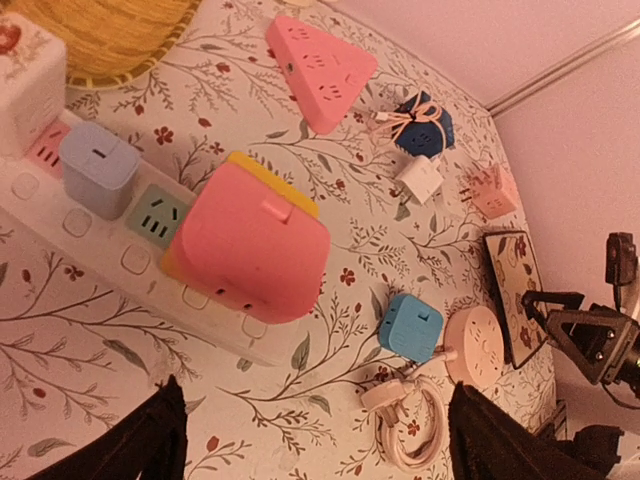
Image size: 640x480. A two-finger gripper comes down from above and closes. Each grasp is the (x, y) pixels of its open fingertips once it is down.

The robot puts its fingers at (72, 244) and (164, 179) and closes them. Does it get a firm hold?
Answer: No

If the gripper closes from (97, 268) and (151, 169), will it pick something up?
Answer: No

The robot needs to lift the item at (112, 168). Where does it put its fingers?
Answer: [[67, 228], [127, 137]]

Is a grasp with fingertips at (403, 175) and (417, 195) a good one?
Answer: No

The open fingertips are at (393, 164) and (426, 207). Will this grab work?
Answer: Yes

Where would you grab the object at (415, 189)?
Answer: [[394, 164], [426, 205]]

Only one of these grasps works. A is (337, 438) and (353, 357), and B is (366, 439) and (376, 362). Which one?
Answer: B

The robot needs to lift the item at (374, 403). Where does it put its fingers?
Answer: [[365, 419], [387, 377]]

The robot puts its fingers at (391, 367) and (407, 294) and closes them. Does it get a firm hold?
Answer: Yes

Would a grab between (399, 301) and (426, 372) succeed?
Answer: No

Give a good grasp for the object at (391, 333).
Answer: [[389, 280], [391, 374]]

